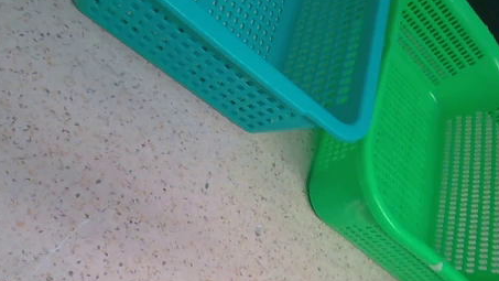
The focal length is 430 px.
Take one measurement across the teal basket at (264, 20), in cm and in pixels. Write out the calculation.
True size ≈ 23.0 cm
Edges: (115, 36), (383, 36)
Size in the image = 383 - 115 = 268 px
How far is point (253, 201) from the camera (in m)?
0.388
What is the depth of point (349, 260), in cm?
44.4
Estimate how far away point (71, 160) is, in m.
0.300
